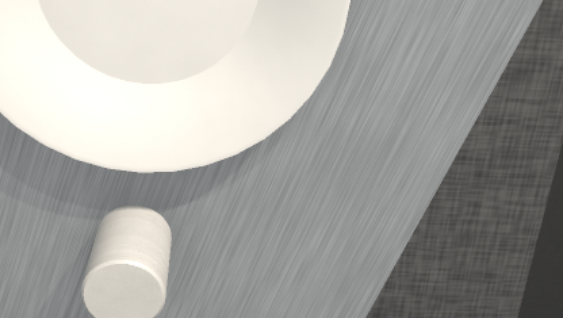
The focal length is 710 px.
How far away from the viewer does the point at (302, 307) sit, in inches? Use a full sentence. Looking through the camera, the point at (302, 307) is about 17.5 inches away.
what depth is the cylinder located at (127, 268) at
[inches] Use a full sentence. The camera sees the cylinder located at (127, 268) at a depth of 14.0 inches.
Is the point at (205, 27) in front of the point at (380, 242), as seen from the camera? Yep.
